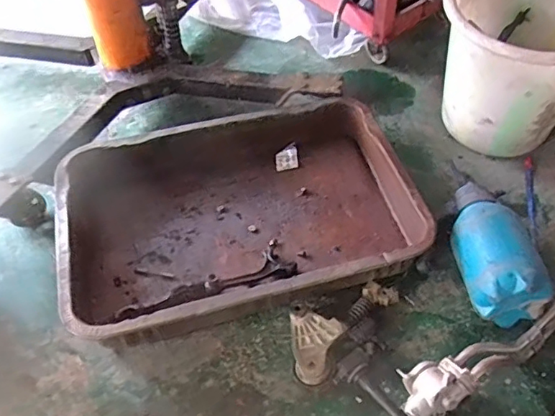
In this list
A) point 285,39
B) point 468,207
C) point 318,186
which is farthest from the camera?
point 285,39

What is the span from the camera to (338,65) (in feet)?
4.41

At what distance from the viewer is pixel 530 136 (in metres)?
1.06

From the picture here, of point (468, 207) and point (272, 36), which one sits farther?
point (272, 36)

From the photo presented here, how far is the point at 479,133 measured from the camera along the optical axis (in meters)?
1.08

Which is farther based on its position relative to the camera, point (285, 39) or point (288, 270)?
point (285, 39)

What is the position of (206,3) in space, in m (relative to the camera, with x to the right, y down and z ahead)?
(-0.181, -0.532, 1.438)

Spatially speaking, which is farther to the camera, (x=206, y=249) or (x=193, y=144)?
(x=193, y=144)

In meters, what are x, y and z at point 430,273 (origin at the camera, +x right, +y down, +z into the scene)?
(0.290, 0.123, 0.987)

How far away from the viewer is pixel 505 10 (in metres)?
1.07

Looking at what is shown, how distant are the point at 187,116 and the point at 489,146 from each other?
68.4cm

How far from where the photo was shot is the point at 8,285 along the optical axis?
99.4 cm

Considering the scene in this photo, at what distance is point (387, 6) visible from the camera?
1.18m

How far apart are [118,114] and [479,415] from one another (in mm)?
981

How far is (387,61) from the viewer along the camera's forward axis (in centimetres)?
129.3

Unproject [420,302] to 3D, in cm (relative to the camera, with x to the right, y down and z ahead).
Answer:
(25.9, 17.1, 94.4)

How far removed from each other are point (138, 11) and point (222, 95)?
9.58 inches

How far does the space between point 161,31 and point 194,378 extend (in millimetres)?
740

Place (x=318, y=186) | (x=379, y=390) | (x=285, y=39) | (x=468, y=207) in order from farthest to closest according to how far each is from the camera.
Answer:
(x=285, y=39) → (x=318, y=186) → (x=468, y=207) → (x=379, y=390)

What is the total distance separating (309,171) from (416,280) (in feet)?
1.11

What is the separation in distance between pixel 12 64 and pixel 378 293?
1.02m

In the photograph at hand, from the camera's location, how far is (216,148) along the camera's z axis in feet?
3.80

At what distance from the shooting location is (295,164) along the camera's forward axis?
46.23 inches
